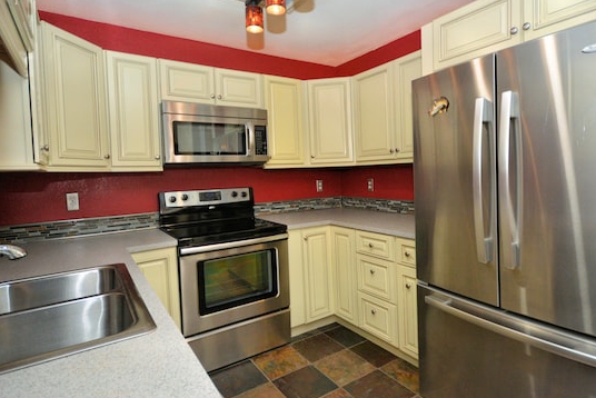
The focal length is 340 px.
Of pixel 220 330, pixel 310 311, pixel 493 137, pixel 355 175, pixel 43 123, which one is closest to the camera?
pixel 493 137

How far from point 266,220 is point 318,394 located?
1.24m

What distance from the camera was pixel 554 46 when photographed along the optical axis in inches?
44.7

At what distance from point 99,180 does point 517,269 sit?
2.46m

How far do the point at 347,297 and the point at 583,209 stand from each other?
170 cm

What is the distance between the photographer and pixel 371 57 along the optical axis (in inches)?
118

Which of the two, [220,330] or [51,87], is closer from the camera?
[51,87]

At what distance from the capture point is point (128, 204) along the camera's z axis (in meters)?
2.40

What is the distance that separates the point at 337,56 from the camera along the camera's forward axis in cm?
312

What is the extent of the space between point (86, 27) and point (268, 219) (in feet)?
5.96

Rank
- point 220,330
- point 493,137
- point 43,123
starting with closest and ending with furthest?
point 493,137
point 43,123
point 220,330

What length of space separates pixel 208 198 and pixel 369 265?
1329mm

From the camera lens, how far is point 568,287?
115 centimetres

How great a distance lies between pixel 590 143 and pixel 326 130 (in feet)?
6.42

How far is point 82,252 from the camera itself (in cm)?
175

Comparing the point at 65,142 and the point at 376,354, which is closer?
the point at 65,142

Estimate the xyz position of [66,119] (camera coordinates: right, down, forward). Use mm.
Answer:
(-1250, -427, 1792)

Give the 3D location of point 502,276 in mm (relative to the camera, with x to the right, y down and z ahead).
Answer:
(793, 302, 1323)

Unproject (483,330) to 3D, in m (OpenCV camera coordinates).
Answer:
(0.77, 0.55, 1.41)

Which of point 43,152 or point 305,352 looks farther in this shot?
point 305,352

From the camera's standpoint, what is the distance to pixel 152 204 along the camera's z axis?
249 centimetres

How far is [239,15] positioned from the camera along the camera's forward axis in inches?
88.7

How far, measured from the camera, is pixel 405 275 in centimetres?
204
